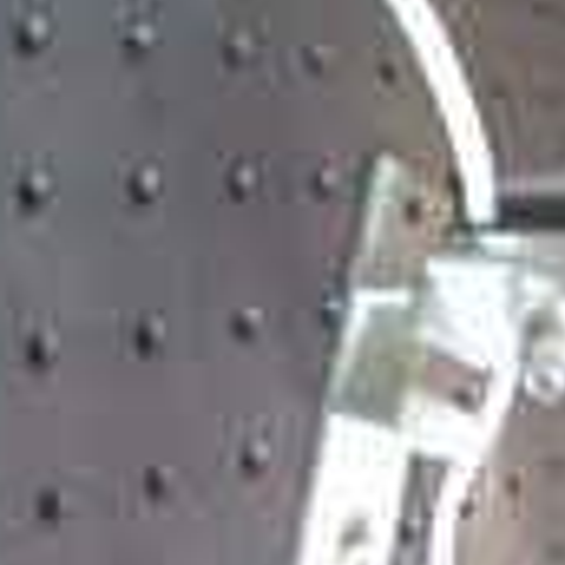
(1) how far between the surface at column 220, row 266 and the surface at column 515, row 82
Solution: Roughly 0.118 meters.
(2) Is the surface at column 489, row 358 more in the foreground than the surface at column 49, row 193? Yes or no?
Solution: No.
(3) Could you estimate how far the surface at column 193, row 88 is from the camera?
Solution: Roughly 0.153 meters.
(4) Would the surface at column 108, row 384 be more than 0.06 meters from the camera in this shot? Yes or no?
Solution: Yes.
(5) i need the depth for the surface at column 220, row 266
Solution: Roughly 0.156 meters.
